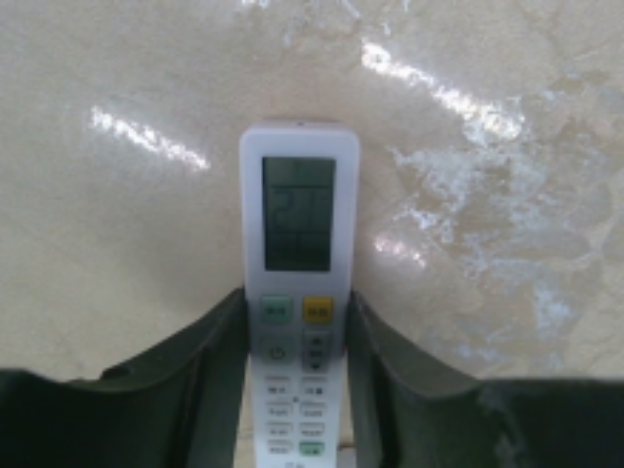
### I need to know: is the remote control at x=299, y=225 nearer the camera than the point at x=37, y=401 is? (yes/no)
no

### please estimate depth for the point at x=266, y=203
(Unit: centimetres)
~11.7 centimeters

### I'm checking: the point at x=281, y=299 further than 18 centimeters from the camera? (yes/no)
no

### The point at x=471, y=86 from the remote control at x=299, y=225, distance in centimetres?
~7.1 centimeters

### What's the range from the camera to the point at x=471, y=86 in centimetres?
~12.1 centimeters

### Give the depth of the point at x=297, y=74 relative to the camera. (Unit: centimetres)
~11.9 centimeters

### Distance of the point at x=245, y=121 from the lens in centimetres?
~12.5 centimeters

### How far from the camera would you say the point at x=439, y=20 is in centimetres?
~11.3 centimeters

